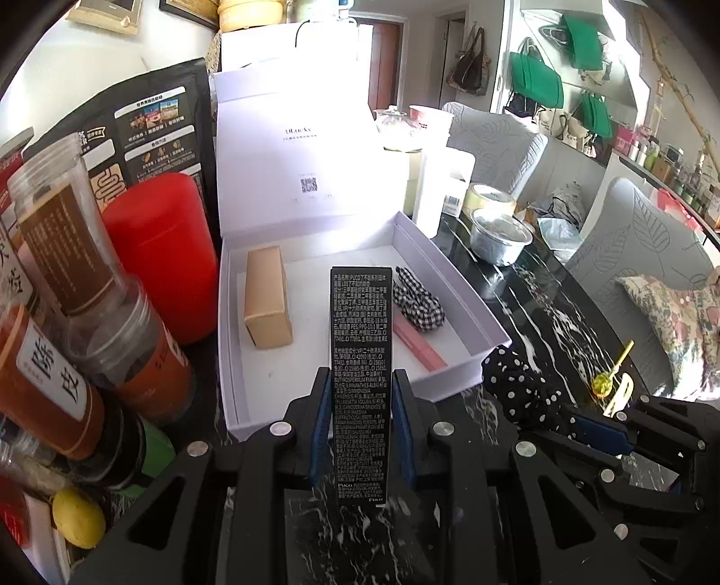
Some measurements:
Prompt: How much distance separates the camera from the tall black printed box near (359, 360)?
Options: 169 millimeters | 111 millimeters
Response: 111 millimeters

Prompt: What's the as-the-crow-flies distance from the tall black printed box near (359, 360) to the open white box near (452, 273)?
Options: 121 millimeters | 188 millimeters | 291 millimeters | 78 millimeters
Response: 188 millimeters

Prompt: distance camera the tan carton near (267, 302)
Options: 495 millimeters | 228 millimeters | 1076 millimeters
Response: 228 millimeters

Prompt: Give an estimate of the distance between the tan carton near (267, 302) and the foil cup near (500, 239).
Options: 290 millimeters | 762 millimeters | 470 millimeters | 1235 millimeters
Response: 290 millimeters

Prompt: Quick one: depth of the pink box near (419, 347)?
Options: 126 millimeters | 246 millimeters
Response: 246 millimeters

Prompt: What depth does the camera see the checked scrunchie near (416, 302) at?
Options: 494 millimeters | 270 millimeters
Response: 270 millimeters

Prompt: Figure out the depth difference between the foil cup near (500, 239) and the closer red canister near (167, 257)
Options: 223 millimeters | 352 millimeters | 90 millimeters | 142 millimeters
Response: 142 millimeters

